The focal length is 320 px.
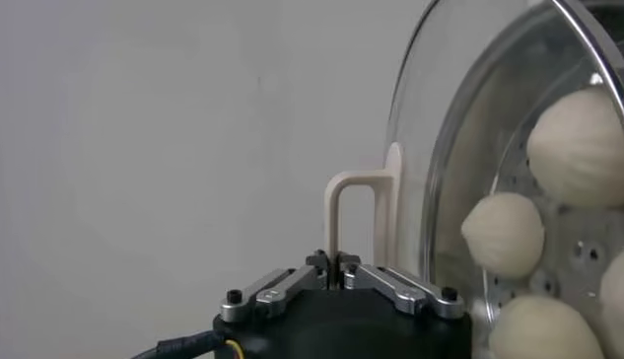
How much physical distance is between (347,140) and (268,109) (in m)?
0.136

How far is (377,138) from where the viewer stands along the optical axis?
52.5 centimetres

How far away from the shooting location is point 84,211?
22.34 inches

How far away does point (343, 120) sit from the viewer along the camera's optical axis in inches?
20.61

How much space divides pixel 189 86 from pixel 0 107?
1.094ft

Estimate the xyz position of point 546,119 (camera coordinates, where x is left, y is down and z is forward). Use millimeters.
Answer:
(-156, -40, 213)

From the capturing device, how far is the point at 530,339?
0.692ft

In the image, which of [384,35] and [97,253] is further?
[97,253]

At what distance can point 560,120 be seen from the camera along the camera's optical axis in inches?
7.96

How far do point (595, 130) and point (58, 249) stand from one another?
746 millimetres

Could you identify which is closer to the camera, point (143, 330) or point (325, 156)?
point (325, 156)

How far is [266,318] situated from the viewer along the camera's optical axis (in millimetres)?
149

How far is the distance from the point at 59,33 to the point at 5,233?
0.365m

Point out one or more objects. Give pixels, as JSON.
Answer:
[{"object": "glass lid", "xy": [430, 147]}]

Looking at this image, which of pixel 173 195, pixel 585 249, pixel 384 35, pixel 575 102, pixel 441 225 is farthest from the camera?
pixel 173 195

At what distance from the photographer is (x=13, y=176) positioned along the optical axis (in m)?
0.568

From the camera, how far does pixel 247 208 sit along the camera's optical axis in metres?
0.541

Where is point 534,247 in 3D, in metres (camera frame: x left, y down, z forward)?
(-0.182, 0.055, 0.260)
